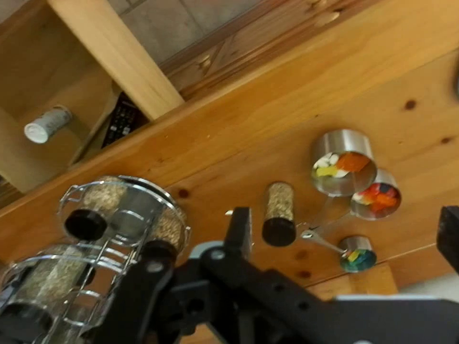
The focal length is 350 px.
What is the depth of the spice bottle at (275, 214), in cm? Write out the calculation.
True span ≈ 3.7 cm
Edge pixels: (265, 214), (293, 214)
Apparent span = 293 − 265 = 28 px
Depth = focal length × true span / apparent span = 350 × 3.7 / 28 = 46.2 cm
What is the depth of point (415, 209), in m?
0.54
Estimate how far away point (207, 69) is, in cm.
82.7
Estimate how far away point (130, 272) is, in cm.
10.5
